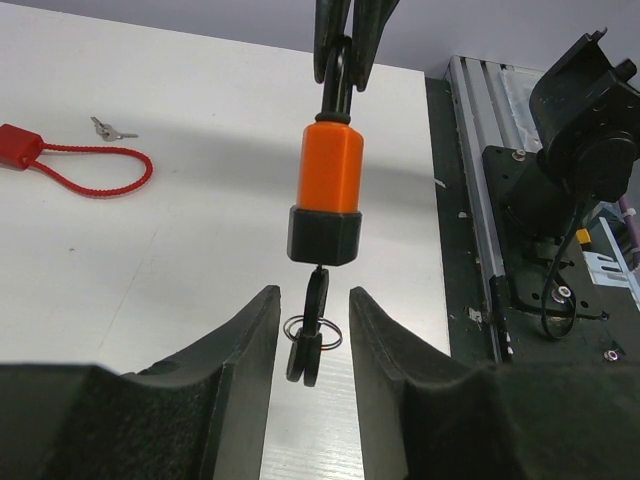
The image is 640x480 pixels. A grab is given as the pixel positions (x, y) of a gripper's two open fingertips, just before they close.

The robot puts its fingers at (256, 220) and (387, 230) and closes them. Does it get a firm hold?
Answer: Yes

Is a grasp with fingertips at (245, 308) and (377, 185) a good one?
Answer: No

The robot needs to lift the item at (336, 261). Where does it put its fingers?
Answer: [[257, 216], [393, 239]]

